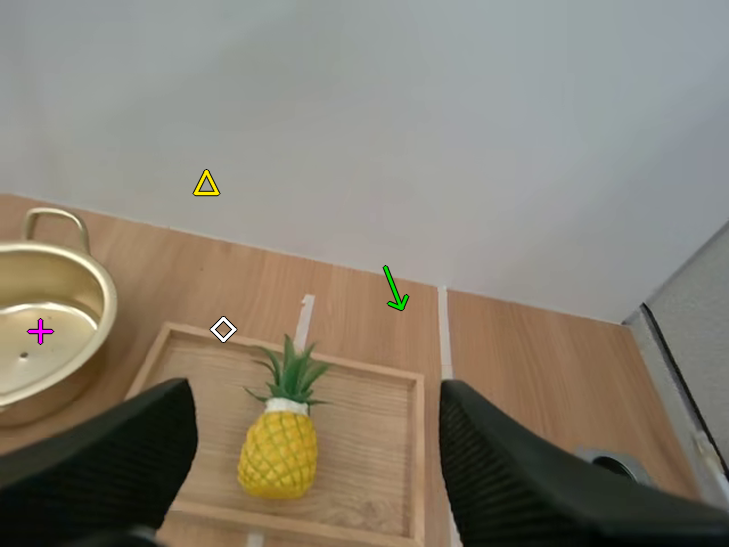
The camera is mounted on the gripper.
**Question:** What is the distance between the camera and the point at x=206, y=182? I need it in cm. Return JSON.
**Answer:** {"estimate_cm": 48.6}

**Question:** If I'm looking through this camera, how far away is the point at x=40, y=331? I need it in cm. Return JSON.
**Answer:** {"estimate_cm": 41.0}

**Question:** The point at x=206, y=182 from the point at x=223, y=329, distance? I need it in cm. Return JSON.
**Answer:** {"estimate_cm": 16.4}

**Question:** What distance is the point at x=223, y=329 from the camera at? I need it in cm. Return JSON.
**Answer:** {"estimate_cm": 45.9}

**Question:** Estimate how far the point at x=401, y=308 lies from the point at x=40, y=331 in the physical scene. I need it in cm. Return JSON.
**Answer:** {"estimate_cm": 37.0}

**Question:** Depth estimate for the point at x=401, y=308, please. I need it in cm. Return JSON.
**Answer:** {"estimate_cm": 53.4}

